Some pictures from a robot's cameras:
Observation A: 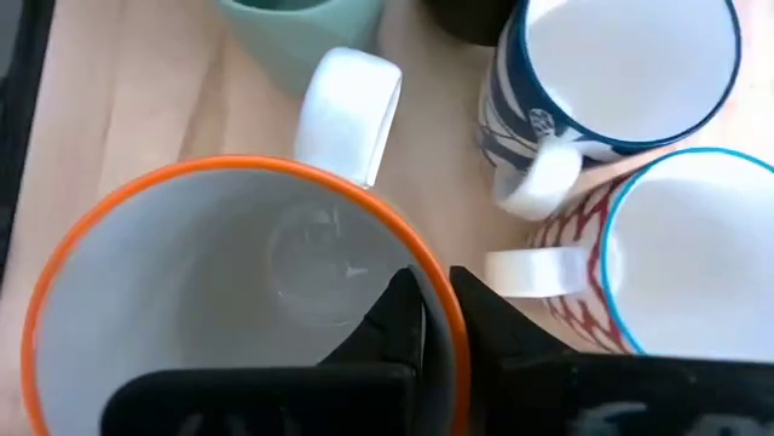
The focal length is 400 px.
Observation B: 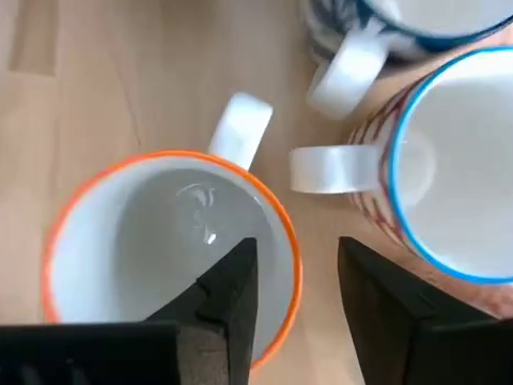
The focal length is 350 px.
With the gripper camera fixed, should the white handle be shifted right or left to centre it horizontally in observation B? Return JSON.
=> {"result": "left"}
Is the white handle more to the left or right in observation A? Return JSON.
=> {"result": "right"}
